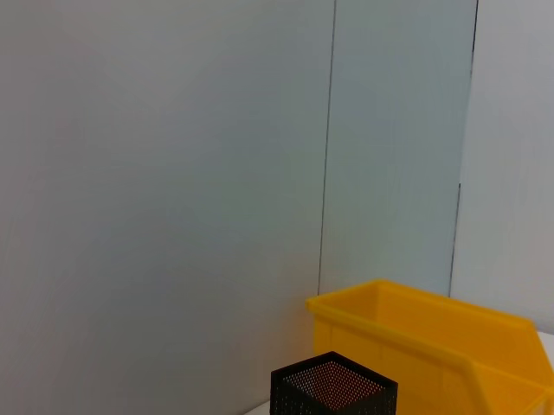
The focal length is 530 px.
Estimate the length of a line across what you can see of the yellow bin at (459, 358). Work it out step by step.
Actual size ≈ 22.7 cm
Opposite edges: (315, 347), (543, 347)
Apparent size = 543 − 315 = 228 px
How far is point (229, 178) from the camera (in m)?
0.508
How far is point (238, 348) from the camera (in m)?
0.547
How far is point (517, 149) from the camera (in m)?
0.868
